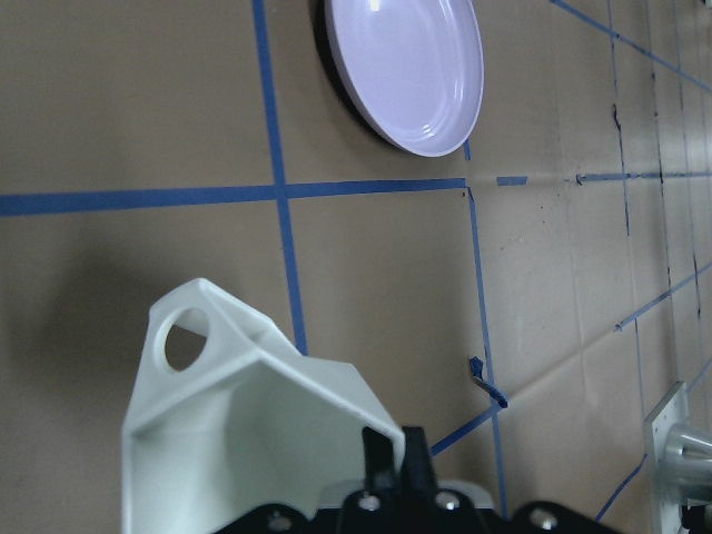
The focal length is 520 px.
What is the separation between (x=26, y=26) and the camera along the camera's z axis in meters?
0.238

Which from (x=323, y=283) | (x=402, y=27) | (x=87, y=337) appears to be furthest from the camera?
(x=402, y=27)

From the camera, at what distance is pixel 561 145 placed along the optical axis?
26.08 inches

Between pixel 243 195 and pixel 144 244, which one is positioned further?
pixel 243 195

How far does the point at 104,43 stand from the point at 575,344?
644 mm

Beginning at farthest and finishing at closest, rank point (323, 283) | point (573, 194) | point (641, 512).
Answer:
point (641, 512), point (573, 194), point (323, 283)

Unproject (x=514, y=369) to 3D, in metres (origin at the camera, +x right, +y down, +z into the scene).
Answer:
(0.166, 0.116, 0.580)

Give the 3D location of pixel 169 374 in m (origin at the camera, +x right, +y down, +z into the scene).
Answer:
(-0.068, 0.038, 0.182)

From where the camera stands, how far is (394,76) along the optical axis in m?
0.430

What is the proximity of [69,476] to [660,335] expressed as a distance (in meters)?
1.017

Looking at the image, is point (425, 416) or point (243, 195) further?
point (425, 416)

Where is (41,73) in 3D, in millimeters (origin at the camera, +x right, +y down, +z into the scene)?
(-152, -90, 243)

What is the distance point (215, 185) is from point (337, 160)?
0.341 feet

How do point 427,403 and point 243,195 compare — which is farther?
point 427,403

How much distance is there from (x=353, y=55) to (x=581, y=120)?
43.9 cm

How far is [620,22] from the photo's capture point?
810 millimetres

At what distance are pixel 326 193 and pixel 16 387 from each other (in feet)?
0.722

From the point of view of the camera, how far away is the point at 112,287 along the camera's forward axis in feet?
0.884

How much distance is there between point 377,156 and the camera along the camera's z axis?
1.361 ft

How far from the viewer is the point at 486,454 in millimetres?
536

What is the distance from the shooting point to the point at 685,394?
3.419 feet

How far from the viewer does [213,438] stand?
18.7 centimetres

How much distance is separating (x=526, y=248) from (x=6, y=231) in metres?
0.504
